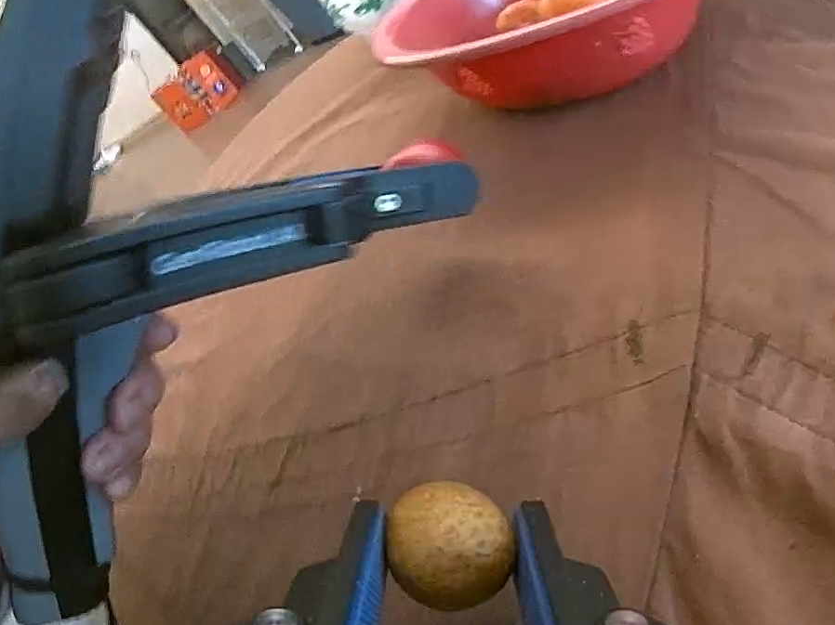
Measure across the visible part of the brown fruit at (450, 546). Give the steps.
Physical size ≈ 2.8 cm
Edge pixels: (450, 482), (450, 610)
Apparent size = 610 − 482 = 128 px
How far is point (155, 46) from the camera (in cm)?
272.5
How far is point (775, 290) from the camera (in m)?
0.146
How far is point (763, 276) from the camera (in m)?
0.150
